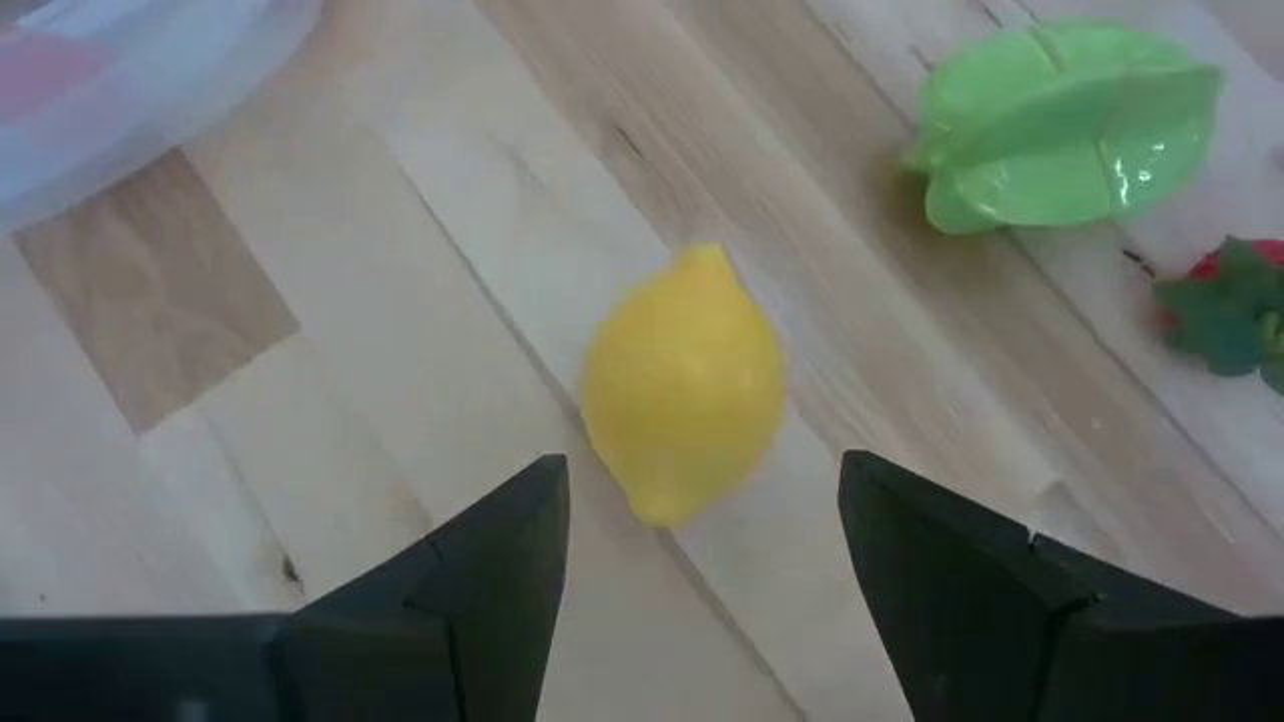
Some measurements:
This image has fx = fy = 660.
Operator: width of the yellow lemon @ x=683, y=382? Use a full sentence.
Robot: For the yellow lemon @ x=683, y=382, the width is 4.5cm.
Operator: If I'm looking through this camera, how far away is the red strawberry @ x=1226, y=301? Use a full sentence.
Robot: Seen from the camera, the red strawberry @ x=1226, y=301 lies at a depth of 15.2cm.
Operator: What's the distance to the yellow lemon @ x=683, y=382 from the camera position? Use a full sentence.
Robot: From the viewpoint of this photo, the yellow lemon @ x=683, y=382 is 12.7cm away.
